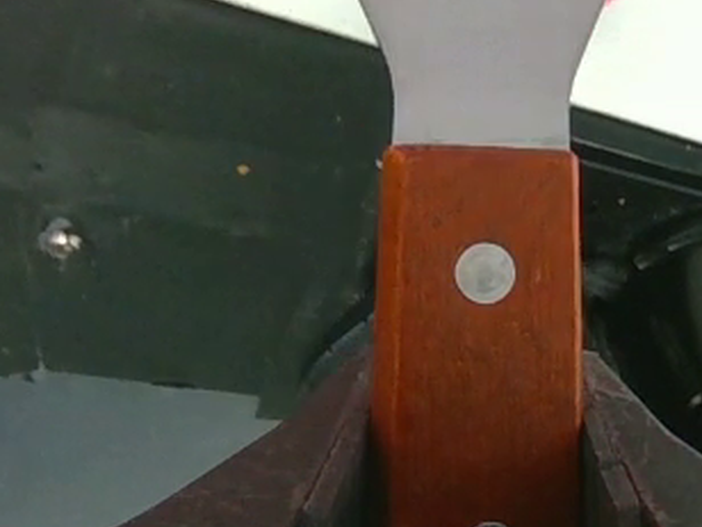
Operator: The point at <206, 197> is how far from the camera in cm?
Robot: Its depth is about 26.7 cm.
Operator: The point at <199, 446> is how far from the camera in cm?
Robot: Roughly 33.3 cm.
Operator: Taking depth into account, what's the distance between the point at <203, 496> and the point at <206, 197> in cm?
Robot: 18.2 cm or so.
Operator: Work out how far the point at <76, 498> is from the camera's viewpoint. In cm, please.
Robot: The camera is 34.4 cm from the point at <76, 498>.
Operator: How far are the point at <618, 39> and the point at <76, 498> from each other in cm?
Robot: ~23.0 cm
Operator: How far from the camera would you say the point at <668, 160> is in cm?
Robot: I'd estimate 27.7 cm.
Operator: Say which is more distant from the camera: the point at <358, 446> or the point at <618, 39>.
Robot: I'd go with the point at <618, 39>.
